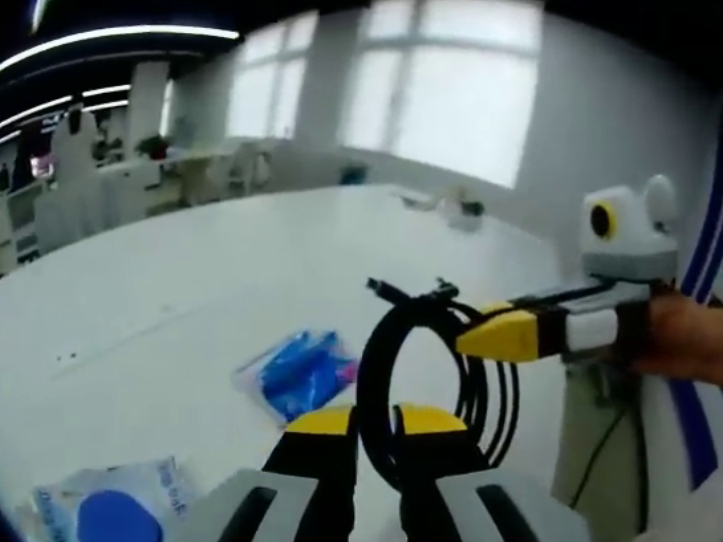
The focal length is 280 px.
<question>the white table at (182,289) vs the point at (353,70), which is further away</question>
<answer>the point at (353,70)</answer>
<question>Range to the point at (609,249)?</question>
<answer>about 0.136 m</answer>
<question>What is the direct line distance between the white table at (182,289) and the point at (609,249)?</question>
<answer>about 0.592 m</answer>
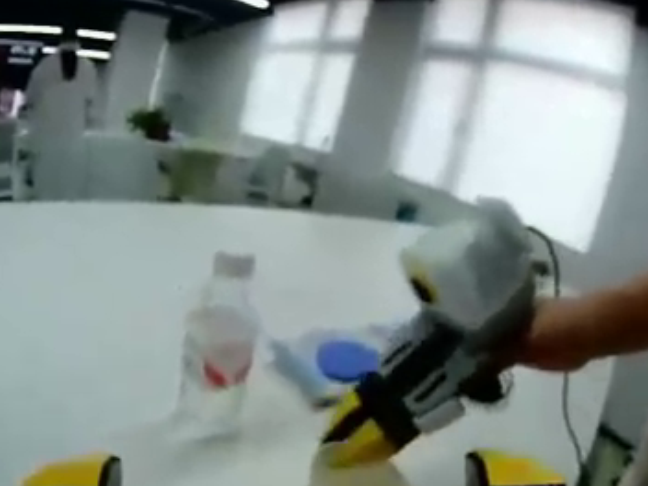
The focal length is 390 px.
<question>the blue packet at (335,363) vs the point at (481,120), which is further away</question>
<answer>the point at (481,120)</answer>
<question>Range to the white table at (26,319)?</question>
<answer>about 0.385 m</answer>
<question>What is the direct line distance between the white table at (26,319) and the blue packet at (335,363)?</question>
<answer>about 0.412 m</answer>
